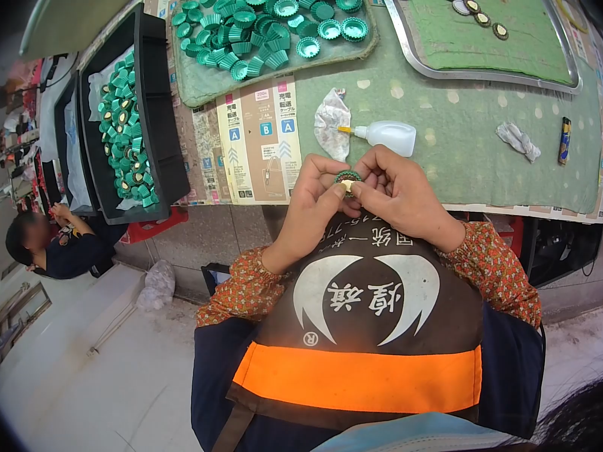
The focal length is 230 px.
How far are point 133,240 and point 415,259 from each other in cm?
143.7

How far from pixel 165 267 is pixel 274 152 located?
6.391 feet

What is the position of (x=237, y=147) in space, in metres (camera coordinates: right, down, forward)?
(-0.106, -0.129, 0.360)

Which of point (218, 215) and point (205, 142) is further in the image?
point (218, 215)

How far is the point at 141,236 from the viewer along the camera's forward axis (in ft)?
3.793

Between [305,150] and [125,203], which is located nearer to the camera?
[305,150]

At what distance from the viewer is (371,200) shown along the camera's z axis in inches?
9.31

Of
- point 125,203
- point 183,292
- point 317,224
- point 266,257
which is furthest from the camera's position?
point 183,292

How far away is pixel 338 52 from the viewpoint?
0.801 feet

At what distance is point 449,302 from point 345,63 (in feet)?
1.036

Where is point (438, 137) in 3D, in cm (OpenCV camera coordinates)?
(18.6, -12.2, 26.1)

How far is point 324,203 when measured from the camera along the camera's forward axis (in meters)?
0.249

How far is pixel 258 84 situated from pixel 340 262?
283 millimetres

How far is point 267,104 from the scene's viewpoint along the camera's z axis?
1.029 ft

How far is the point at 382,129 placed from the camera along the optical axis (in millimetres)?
262

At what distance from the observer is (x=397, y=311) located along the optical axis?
209mm

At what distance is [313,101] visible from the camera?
29.2 centimetres

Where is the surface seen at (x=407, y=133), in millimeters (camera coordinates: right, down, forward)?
(131, -115, 251)

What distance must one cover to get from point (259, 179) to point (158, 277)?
186.7cm

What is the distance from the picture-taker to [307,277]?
265 millimetres

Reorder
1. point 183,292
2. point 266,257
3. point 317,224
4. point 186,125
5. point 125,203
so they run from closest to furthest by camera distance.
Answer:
1. point 317,224
2. point 266,257
3. point 186,125
4. point 125,203
5. point 183,292

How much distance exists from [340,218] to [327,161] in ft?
0.302
